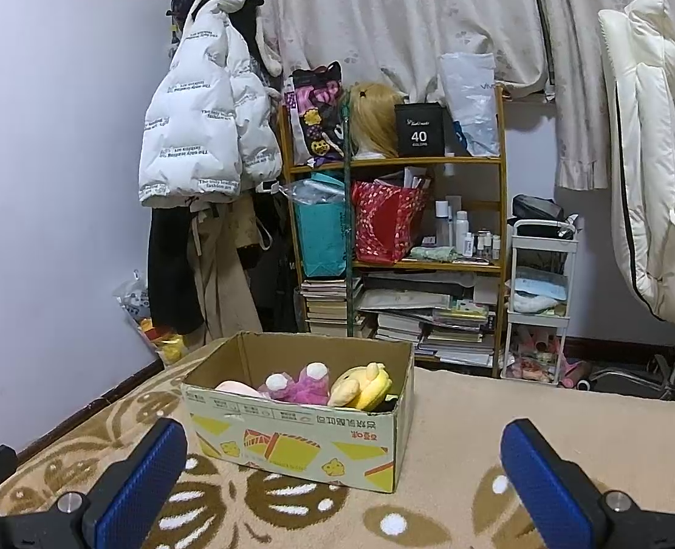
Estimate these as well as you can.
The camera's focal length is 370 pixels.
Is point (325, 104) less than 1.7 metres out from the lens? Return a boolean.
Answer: True
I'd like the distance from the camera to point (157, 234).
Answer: Maybe 115.7 centimetres.
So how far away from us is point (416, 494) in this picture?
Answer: I'd estimate 34.1 centimetres.
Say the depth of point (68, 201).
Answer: The camera is 106.2 centimetres from point (68, 201).
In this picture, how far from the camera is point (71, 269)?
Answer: That's 108.3 centimetres.
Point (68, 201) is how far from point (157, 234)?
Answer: I'd say 37.8 centimetres.
